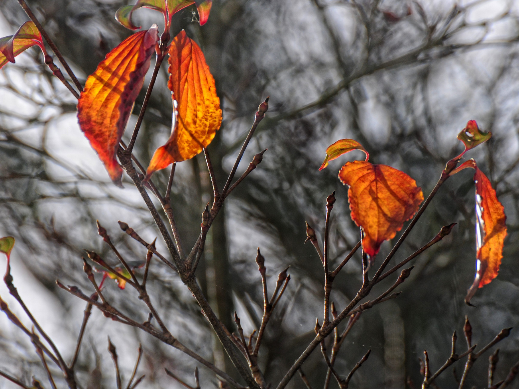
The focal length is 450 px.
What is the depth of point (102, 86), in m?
0.21
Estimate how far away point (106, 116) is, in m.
0.20
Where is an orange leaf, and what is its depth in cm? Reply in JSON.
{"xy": [115, 96], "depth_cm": 20.2}
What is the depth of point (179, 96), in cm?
20.9
